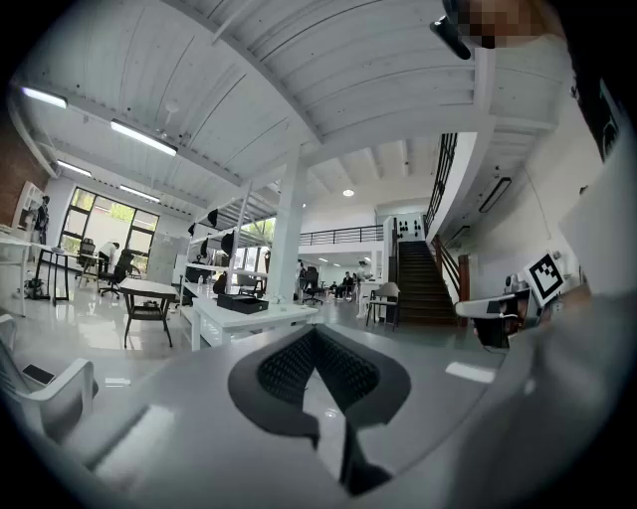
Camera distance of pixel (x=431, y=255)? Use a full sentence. Pixel (x=431, y=255) lies at roughly 4.53 m from the camera.
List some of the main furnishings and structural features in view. tables, chairs, shelves, stairs, railings, ceiling lights, windows
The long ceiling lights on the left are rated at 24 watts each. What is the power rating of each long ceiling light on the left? 24 watts
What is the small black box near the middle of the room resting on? a white table
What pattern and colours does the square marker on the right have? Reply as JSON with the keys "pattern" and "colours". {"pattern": "blocky squares", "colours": ["black", "white"]}
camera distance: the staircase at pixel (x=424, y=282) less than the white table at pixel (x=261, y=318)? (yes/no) no
